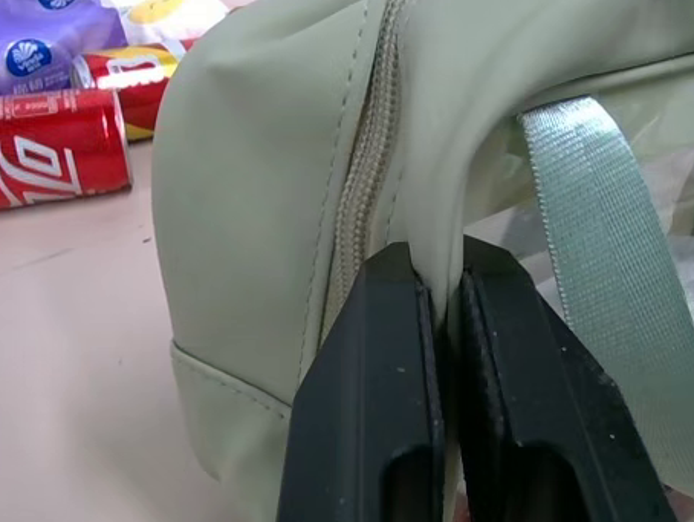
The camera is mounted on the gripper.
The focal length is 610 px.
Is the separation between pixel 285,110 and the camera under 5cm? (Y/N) N.
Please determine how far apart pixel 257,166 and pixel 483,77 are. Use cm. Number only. 4.9
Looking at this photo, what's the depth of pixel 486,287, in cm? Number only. 7.8
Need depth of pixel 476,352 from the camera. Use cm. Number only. 7.0
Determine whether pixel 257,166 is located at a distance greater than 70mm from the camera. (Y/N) Y.
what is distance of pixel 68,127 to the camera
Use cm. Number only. 30.3
